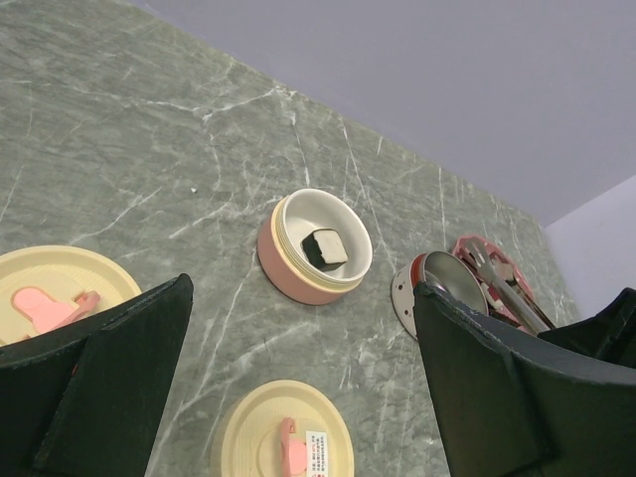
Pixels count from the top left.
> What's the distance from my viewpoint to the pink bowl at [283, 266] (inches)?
14 in
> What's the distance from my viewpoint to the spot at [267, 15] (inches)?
21 in
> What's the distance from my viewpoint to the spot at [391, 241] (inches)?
21 in
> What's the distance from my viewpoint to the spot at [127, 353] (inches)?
4 in
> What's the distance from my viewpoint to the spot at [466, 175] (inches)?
31 in
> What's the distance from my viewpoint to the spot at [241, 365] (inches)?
13 in
